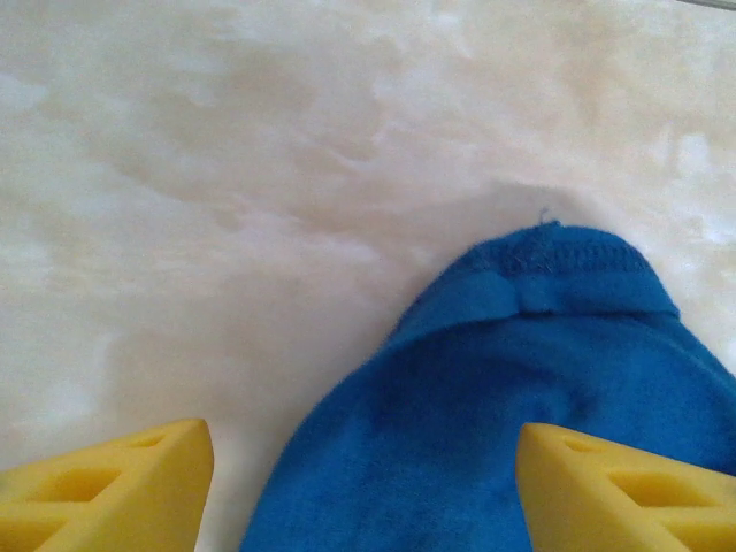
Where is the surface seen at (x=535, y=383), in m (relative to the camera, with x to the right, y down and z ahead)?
(0.044, 0.026, 0.114)

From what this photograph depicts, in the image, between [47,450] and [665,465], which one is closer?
[665,465]

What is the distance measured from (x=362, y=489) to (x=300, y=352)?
0.117ft

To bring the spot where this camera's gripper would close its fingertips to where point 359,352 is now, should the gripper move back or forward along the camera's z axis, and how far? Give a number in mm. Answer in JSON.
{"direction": "forward", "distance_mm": 20}

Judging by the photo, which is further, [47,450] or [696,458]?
[696,458]

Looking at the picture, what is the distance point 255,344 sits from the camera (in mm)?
108

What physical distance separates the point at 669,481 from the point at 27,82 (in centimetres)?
14.8

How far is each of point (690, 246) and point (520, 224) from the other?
62 mm

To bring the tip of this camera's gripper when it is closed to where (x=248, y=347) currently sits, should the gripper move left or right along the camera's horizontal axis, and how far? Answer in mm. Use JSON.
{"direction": "left", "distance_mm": 27}

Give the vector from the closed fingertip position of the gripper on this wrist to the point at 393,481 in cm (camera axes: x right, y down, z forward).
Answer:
(0.7, 1.4, 1.4)

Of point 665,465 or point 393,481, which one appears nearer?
point 665,465

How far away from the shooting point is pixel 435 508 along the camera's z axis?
108 mm

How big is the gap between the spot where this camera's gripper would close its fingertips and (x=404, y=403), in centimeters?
2.1

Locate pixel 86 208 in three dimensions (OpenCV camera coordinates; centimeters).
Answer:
(-6.2, -1.6, 10.1)

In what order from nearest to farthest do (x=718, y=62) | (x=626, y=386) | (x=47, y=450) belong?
(x=47, y=450), (x=626, y=386), (x=718, y=62)

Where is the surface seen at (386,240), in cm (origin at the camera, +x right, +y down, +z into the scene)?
(0.7, -1.0, 11.8)

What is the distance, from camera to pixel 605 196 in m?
0.14

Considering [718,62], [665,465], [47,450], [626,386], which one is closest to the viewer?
[665,465]

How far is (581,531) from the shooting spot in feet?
0.23

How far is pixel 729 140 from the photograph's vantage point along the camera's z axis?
15.0cm

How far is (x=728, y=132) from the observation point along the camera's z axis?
15.0 centimetres

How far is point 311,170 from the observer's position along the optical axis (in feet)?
0.38

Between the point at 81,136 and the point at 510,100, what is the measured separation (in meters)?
0.11

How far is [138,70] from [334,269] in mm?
66

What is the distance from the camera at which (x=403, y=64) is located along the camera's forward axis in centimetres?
12.3

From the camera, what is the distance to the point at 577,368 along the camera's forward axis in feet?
0.38

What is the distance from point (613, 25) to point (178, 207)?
14.3 centimetres
